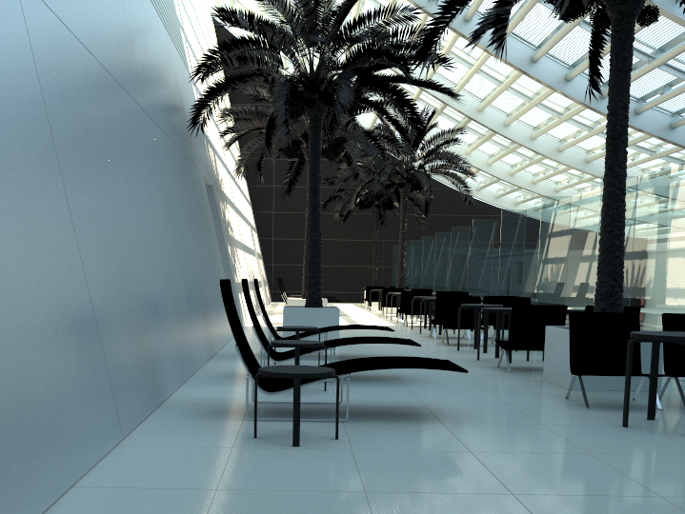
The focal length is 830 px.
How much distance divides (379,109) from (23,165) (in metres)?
11.8

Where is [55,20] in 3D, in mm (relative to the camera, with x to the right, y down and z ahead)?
(-2260, -1843, 6744)

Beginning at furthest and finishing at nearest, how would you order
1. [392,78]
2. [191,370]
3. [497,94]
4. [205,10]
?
[205,10], [497,94], [392,78], [191,370]

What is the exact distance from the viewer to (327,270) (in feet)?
131

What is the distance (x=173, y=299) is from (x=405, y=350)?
5258 millimetres

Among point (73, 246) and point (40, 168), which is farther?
point (73, 246)

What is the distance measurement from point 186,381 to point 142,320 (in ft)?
6.18

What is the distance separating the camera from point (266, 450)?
5507 mm

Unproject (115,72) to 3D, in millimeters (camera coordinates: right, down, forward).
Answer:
(-2416, -1938, 9072)

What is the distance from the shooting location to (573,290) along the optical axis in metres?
14.5

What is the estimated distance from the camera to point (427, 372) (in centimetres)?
1054

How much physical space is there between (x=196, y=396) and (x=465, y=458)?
11.1 ft

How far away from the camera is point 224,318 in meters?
15.0

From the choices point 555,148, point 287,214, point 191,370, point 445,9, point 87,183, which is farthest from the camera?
point 287,214

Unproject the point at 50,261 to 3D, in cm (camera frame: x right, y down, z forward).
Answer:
(-178, 2, 501)

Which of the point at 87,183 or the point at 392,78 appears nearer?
the point at 87,183

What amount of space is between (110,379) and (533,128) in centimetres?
2384

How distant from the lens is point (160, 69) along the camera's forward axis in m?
13.5

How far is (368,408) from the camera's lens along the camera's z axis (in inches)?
294

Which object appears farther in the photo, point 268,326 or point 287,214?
point 287,214

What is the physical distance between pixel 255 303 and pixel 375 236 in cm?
1185

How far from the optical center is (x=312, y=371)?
230 inches

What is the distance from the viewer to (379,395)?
27.4 feet
